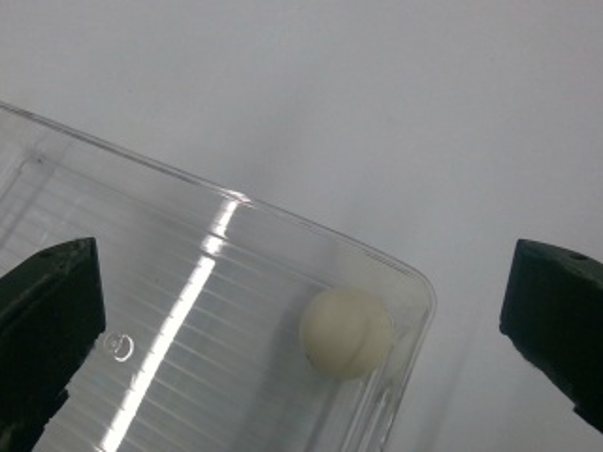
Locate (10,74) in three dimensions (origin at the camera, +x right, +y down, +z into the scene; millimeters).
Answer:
(-218, -114, 286)

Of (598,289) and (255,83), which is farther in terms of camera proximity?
(255,83)

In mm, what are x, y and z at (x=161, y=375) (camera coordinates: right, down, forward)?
(-75, 80, 212)

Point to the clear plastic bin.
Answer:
(178,283)

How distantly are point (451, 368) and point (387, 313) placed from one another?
41 millimetres

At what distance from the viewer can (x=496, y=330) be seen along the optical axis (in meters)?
0.212

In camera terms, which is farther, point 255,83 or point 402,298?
point 255,83

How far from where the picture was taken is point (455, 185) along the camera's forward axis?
23.6cm

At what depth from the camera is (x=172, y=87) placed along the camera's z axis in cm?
27.2

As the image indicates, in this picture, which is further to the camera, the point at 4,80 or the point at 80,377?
the point at 4,80

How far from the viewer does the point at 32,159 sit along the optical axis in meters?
0.261

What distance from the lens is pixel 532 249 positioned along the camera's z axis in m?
0.086

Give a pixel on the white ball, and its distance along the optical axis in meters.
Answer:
[345, 332], 0.190 meters

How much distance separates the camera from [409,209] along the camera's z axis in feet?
0.766

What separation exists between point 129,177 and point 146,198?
0.020m

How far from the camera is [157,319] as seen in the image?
22.1cm

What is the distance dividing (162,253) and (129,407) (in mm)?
84

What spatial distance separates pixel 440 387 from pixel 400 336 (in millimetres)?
30

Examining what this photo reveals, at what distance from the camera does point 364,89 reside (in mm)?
260
